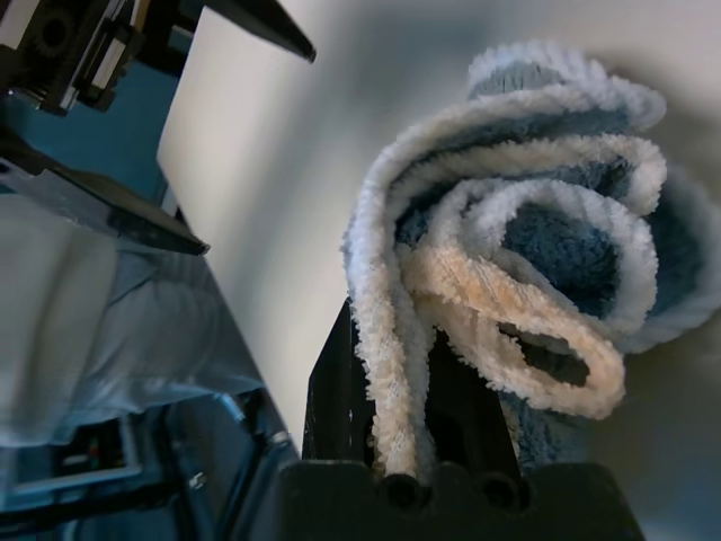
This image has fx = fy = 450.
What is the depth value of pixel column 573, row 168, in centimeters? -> 9.5 cm
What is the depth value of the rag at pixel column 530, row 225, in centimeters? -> 9.5 cm
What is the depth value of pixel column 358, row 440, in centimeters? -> 7.3 cm
